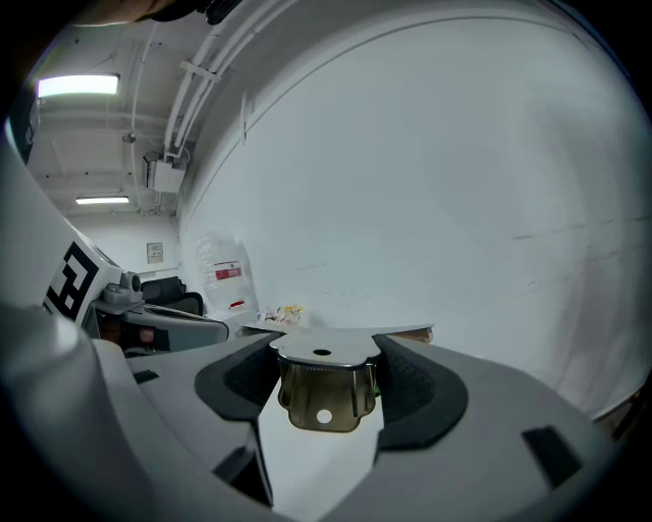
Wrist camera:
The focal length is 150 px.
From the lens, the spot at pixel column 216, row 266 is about 32 inches away.
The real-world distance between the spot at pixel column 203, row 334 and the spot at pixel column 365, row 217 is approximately 20 inches.
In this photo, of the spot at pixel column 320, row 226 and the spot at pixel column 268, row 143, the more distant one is the spot at pixel column 268, row 143.
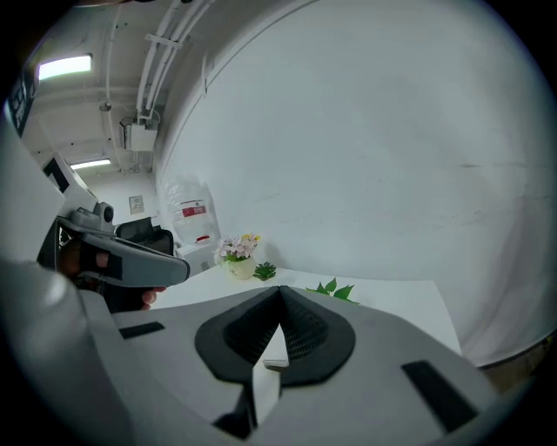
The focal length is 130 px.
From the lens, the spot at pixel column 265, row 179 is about 22 inches away.
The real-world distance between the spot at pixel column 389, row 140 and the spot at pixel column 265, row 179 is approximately 19 inches.
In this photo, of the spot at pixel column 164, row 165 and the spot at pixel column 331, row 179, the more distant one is the spot at pixel column 164, row 165.
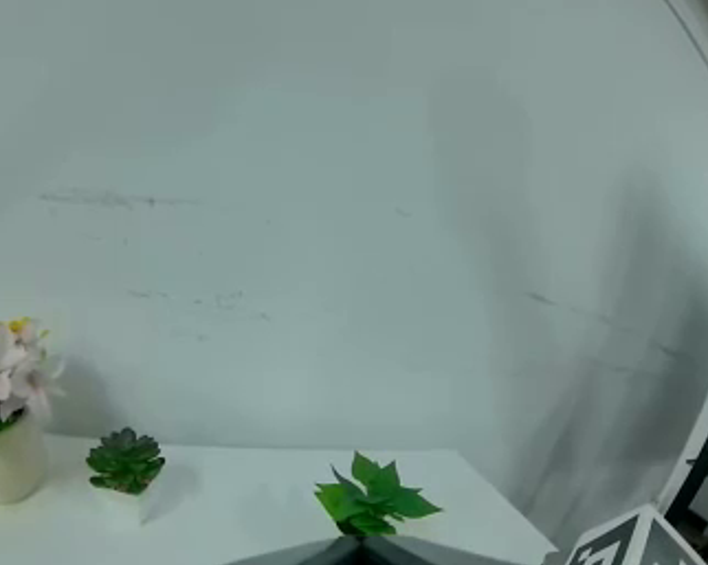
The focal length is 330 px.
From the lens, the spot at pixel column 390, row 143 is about 19 inches away.
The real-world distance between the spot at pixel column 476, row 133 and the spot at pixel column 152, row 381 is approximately 24 inches.
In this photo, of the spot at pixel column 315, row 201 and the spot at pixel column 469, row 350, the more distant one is the spot at pixel column 469, row 350.
